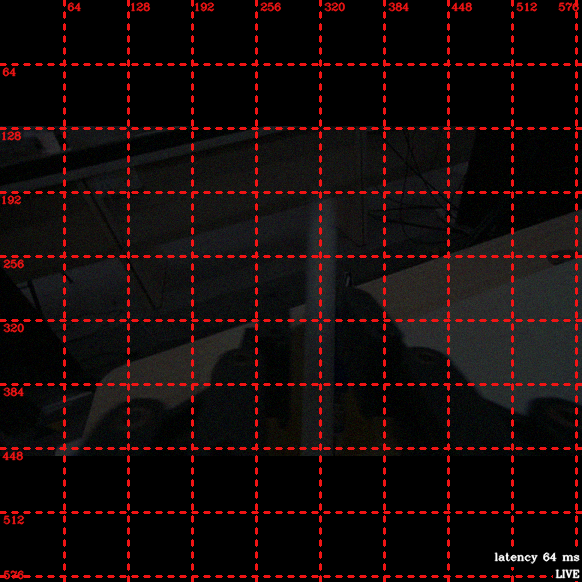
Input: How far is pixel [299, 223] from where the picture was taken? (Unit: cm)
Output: 211.4 cm
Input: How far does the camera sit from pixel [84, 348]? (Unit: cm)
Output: 141.8 cm
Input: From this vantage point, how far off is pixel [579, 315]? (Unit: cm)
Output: 25.5 cm
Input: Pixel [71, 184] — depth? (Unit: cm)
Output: 118.0 cm
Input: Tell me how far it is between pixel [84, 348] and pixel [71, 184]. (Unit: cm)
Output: 74.6 cm
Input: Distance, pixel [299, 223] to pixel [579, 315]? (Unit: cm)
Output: 193.2 cm
